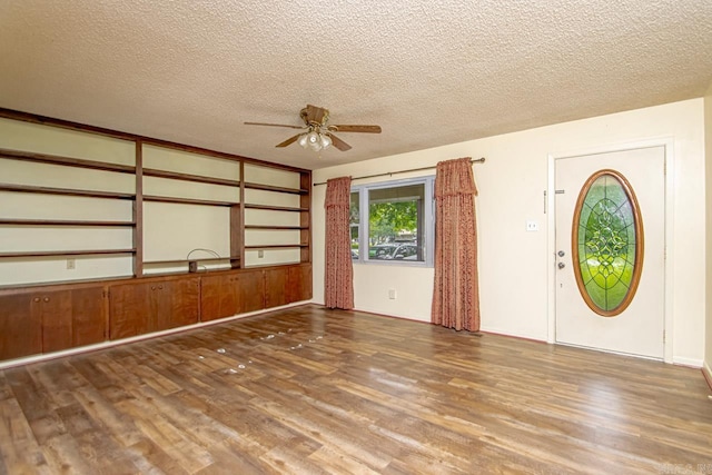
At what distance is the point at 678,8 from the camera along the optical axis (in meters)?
1.83

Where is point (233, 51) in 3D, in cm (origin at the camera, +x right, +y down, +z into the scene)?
(-81, -122, 224)

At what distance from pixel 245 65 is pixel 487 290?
3.60m

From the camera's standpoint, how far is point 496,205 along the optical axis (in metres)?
4.21

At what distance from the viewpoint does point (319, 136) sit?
10.1 ft

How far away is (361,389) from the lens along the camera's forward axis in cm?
268

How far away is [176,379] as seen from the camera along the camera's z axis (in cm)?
289

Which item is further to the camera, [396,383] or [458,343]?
[458,343]

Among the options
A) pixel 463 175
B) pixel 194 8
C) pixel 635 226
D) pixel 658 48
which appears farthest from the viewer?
pixel 463 175

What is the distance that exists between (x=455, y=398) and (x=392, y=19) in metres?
2.54

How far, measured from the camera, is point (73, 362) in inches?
131

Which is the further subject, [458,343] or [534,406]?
[458,343]

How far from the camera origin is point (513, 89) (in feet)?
9.30

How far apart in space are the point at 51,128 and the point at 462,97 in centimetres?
420

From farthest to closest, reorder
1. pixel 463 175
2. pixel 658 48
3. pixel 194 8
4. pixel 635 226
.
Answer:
pixel 463 175, pixel 635 226, pixel 658 48, pixel 194 8

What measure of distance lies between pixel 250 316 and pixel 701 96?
5675 mm

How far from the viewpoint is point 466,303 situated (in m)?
4.30

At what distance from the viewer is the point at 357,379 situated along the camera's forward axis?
2869 millimetres

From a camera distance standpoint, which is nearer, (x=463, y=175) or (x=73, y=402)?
(x=73, y=402)

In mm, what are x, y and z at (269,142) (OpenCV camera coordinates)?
(-1118, -1226, 4418)

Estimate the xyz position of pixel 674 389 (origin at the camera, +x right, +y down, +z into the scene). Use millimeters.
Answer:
(2465, 1179, 2635)

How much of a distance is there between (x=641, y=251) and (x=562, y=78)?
193cm

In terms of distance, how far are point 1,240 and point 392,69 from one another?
403cm
